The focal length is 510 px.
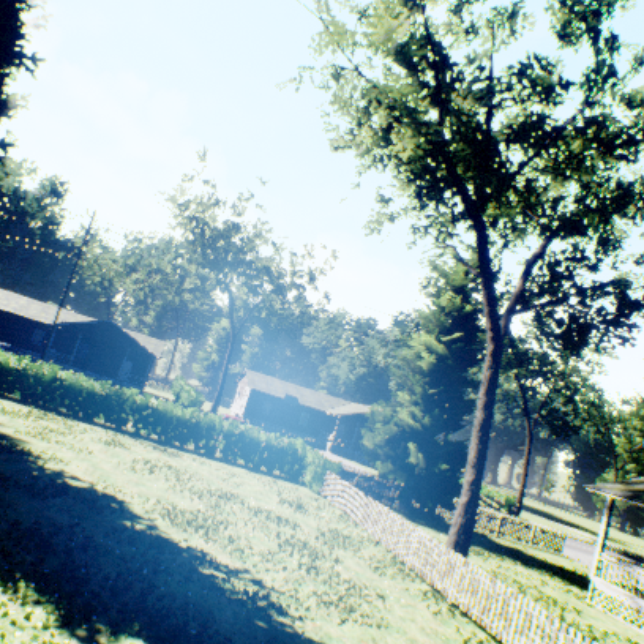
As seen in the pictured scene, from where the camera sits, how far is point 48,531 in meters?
9.73

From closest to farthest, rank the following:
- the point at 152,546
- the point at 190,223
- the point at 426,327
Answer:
the point at 152,546 → the point at 426,327 → the point at 190,223

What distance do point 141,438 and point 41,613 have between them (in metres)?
19.4

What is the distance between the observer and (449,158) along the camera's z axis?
19036 millimetres

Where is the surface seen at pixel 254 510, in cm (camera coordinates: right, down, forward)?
(-246, 676, 1779)

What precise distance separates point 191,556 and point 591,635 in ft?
43.2

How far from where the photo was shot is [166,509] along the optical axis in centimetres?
1427

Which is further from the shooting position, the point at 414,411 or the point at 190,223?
the point at 190,223

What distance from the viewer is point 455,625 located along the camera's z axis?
13.1 m

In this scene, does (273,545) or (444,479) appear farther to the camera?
(444,479)

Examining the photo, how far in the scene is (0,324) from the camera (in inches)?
1980

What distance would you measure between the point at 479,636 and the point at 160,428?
1951cm

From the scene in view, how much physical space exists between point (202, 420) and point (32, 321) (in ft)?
115

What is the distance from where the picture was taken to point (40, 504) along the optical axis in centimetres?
1120

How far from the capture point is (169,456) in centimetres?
2289

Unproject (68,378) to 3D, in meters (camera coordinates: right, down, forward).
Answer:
(-13.60, 3.04, 25.41)

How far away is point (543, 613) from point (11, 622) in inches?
431

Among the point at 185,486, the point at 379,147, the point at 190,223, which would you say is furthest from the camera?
the point at 190,223

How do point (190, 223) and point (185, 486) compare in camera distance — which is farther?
point (190, 223)

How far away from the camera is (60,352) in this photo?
47574mm

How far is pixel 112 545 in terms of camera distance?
10379 mm

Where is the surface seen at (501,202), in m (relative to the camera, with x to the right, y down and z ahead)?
(5.96, -4.04, 18.32)

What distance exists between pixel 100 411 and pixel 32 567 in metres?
18.7
